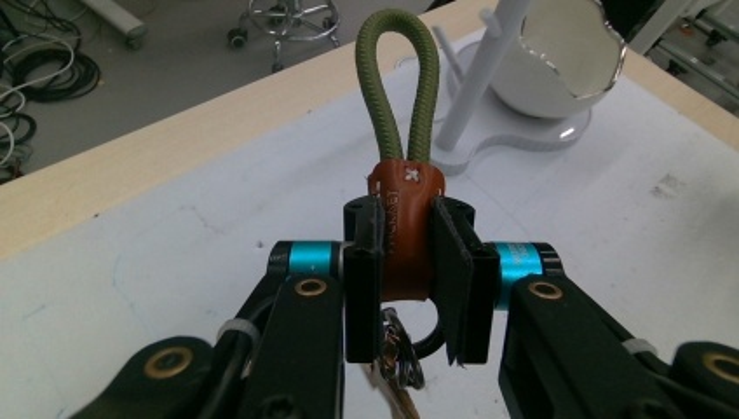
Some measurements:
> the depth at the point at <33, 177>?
306 millimeters.
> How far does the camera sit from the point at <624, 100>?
477 millimeters.
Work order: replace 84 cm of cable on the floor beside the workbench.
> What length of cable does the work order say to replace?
The work order says to replace 84 cm of cable.
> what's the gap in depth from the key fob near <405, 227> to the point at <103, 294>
154 millimeters.
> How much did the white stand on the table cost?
I can't tell what the stand cost from a photo.
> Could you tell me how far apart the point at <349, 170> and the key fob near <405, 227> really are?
249 millimeters.
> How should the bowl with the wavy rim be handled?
Hold it gently from below with a steady grip, and avoid knocking its rim in case it chips.
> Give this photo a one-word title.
Grasp
